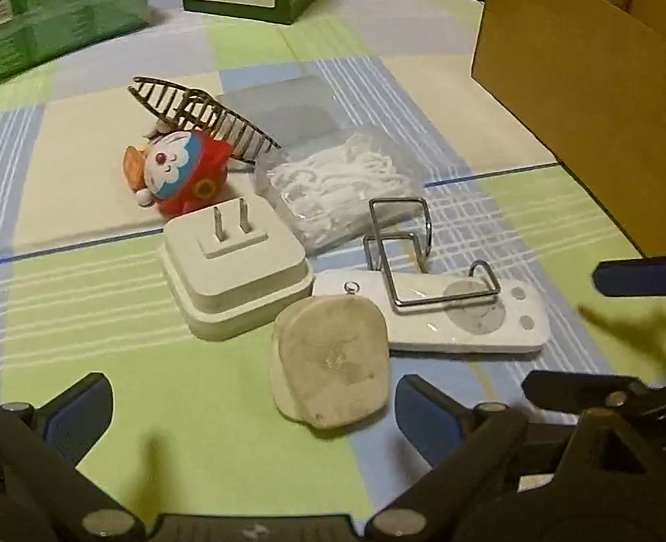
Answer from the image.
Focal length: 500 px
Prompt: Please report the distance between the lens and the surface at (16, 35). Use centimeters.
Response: Roughly 32.9 cm

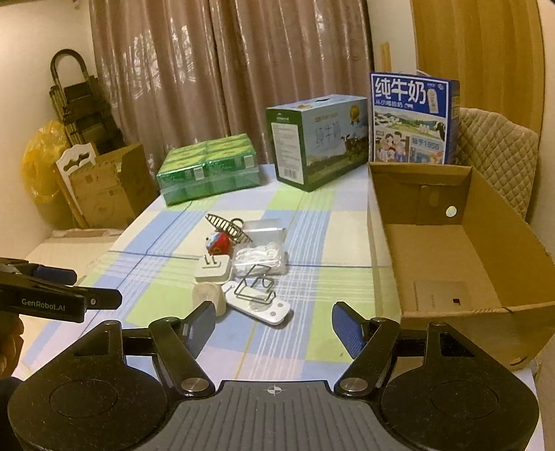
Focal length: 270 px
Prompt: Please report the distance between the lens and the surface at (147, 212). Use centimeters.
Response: Roughly 67.7 cm

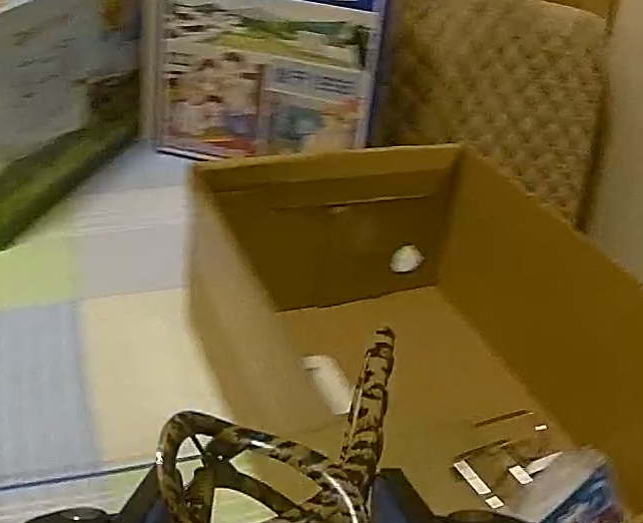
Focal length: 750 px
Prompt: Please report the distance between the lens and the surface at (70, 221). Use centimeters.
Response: Roughly 63.1 cm

